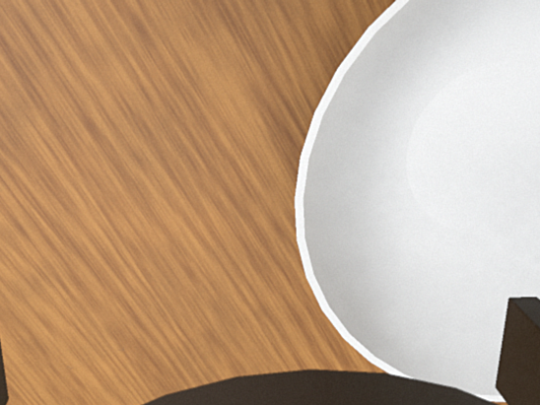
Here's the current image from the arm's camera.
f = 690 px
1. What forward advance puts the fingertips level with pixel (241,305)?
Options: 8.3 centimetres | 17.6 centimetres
17.6 centimetres
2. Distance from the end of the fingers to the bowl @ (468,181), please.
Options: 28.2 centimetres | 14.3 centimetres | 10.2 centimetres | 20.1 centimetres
20.1 centimetres
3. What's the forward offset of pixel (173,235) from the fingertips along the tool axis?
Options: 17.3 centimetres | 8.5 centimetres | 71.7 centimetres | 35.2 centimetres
17.3 centimetres
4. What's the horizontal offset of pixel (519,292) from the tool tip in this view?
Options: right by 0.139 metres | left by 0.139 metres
right by 0.139 metres
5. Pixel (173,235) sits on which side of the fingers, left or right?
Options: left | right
left
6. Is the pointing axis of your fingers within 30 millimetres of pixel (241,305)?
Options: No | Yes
No
